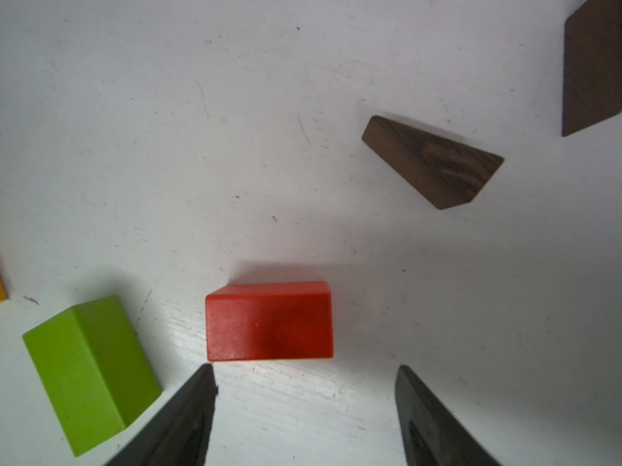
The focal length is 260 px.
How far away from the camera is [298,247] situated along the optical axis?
0.502 feet

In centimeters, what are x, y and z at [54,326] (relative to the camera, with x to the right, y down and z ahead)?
(-12.7, 4.3, 12.3)

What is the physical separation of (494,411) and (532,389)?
0.079 feet

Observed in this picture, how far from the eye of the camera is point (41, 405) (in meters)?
0.149

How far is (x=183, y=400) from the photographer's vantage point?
7.4 cm

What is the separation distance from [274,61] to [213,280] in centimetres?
12.7

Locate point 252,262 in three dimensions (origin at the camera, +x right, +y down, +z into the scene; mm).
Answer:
(-34, 16, 152)

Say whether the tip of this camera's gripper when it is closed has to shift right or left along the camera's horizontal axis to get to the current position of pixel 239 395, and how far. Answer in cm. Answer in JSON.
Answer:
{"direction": "left", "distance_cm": 3.8}

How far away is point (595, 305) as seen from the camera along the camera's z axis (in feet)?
0.508

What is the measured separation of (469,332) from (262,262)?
0.123 meters

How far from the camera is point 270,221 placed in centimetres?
15.3

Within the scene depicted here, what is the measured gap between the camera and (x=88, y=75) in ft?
0.506

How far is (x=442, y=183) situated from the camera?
0.426 ft

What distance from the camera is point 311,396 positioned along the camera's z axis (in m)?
0.151

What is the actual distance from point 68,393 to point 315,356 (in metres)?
0.124

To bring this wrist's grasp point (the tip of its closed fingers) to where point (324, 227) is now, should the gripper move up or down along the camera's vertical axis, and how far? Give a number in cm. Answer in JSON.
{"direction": "up", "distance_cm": 5.3}

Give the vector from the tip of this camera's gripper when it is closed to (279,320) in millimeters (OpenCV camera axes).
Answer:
(-11, -13, 24)

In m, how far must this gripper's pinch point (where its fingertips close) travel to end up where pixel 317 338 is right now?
0.025

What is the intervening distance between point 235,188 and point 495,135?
0.154 m

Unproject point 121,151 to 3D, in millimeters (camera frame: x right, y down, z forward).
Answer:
(-115, -46, 153)

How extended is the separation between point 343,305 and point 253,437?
0.291 ft

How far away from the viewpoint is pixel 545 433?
153 mm
